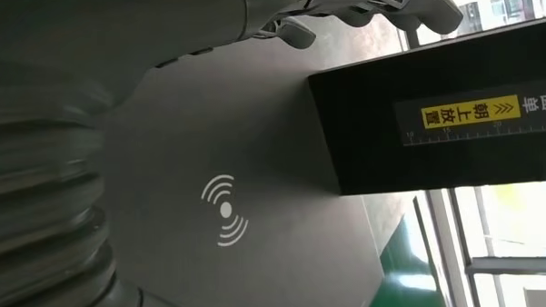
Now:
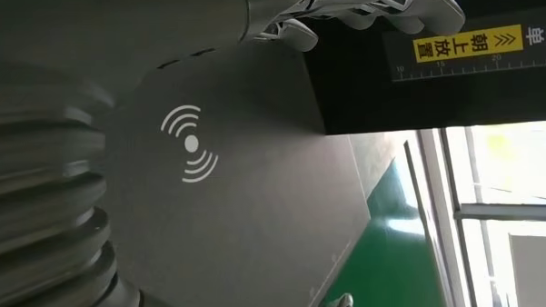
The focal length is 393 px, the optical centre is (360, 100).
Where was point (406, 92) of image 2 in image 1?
[416, 155]
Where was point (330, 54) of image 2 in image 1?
[345, 120]
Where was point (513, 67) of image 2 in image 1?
[513, 132]
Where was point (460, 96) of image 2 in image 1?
[465, 159]
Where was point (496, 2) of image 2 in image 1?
[494, 75]
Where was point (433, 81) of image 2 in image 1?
[440, 145]
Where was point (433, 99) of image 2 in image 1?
[441, 161]
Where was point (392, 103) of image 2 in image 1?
[403, 165]
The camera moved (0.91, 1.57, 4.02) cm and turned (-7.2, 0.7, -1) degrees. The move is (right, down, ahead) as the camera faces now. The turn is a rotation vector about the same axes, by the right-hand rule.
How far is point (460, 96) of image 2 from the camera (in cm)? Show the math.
In image 1: (465, 159)
Lens distortion: small
Corrected for the turn = (465, 159) rotated by (7.2, -0.7, 1) degrees = (458, 111)
Shift in y = 111 - 96 = 15 px
Pixels from centre = 111 - 100 = 11 px
Depth = (focal length * move down - pixels from centre * move ahead) / shift = (393 * 1.57 - 11 * 4.02) / 15 = (617.01 - 44.22) / 15 = 572.79 / 15 = 38.2 cm
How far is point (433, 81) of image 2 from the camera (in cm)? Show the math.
In image 1: (440, 145)
Lens distortion: small
Corrected for the turn = (440, 145) rotated by (7.2, -0.7, 1) degrees = (434, 97)
Shift in y = 97 - 81 = 16 px
Pixels from centre = 97 - 100 = -3 px
Depth = (focal length * move down - pixels from centre * move ahead) / shift = (393 * 1.57 - (-3) * 4.02) / 16 = (617.01 - (-12.06)) / 16 = 629.07 / 16 = 39.3 cm
